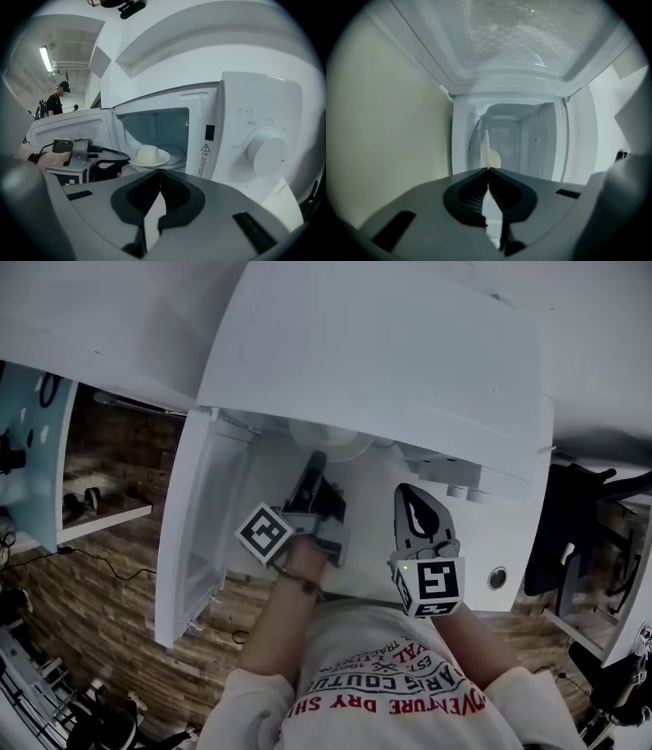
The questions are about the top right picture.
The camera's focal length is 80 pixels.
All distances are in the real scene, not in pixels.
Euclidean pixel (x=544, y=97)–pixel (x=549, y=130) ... 2.8 inches
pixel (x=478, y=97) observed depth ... 5.2 inches
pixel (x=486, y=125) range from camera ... 14.3 inches
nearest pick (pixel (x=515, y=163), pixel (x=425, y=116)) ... pixel (x=425, y=116)
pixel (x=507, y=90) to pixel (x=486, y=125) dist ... 10.2 inches
